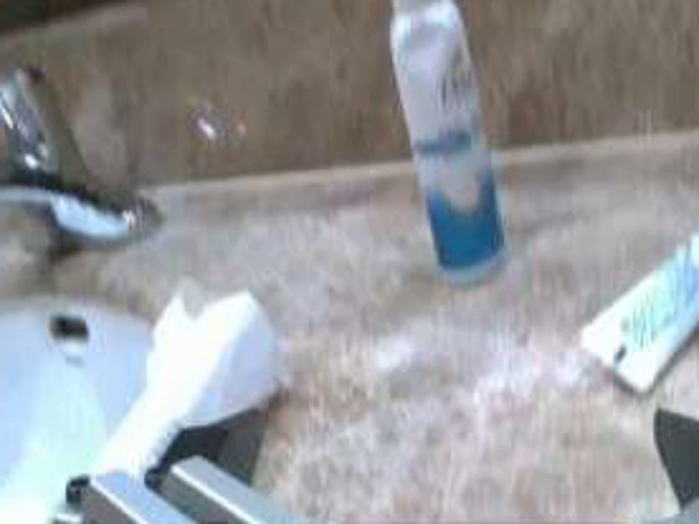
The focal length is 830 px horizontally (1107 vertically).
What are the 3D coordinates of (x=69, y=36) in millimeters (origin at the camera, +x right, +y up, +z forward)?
(-242, 148, 727)

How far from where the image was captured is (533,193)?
491 millimetres

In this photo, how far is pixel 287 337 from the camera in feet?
1.493

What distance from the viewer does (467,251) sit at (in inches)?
16.89

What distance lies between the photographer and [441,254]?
1.430 feet

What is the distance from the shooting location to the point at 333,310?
1.528 feet

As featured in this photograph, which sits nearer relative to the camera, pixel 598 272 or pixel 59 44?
pixel 598 272

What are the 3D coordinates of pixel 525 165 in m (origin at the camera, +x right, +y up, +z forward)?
(0.114, 0.047, 0.525)

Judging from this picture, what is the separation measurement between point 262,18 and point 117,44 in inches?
6.08

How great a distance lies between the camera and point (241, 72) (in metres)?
0.643

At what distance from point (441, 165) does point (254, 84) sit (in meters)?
0.263

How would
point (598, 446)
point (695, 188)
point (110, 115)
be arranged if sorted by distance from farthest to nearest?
point (110, 115), point (695, 188), point (598, 446)

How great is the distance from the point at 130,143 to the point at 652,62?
0.451 meters

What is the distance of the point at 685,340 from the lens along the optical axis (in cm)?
33.6

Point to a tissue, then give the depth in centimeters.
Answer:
(188, 373), 36.4 centimeters

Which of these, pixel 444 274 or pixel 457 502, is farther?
pixel 444 274

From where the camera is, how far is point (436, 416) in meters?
0.358

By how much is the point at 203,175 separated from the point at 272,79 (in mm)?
107
